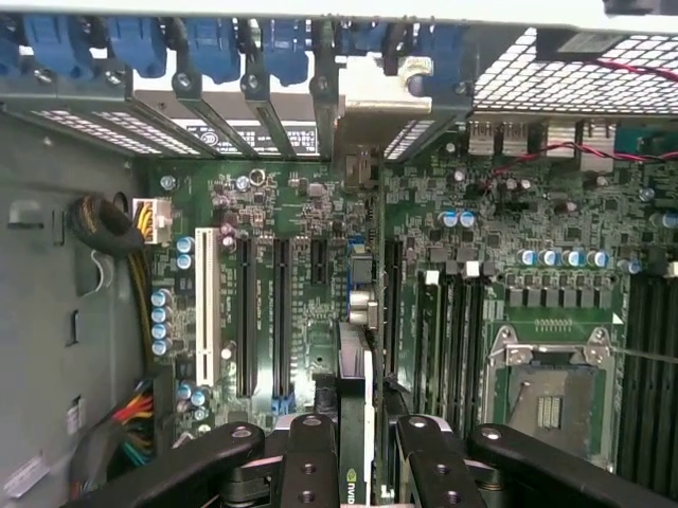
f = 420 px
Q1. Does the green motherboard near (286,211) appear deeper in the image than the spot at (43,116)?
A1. yes

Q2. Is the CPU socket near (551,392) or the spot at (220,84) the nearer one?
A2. the spot at (220,84)

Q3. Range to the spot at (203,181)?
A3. ~231 millimetres

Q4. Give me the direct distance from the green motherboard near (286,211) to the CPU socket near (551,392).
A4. ~185 millimetres

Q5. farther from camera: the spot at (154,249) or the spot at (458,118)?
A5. the spot at (154,249)

